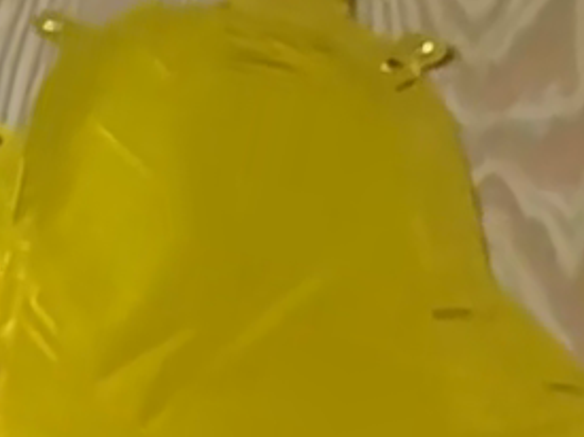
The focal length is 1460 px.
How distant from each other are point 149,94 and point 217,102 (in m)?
0.022

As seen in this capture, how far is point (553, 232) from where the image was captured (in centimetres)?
45.3

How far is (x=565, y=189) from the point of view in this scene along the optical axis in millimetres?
467

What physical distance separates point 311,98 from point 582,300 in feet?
0.349

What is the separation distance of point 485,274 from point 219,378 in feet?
0.291

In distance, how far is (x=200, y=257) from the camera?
42.3 centimetres

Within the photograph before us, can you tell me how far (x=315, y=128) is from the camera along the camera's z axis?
1.518ft

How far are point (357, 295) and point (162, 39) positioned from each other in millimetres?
116

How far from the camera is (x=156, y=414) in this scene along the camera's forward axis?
15.27 inches

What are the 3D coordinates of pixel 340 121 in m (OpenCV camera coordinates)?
(0.015, -0.030, 0.465)

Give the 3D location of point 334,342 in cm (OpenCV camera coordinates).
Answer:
(1.2, 3.5, 41.1)

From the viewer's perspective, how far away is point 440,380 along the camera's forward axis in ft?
1.338

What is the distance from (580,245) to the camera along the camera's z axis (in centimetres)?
45.1

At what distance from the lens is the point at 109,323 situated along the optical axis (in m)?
0.403

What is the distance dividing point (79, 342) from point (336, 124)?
118mm

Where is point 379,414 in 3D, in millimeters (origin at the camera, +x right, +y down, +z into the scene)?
(23, 54, 400)

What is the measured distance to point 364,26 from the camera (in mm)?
498
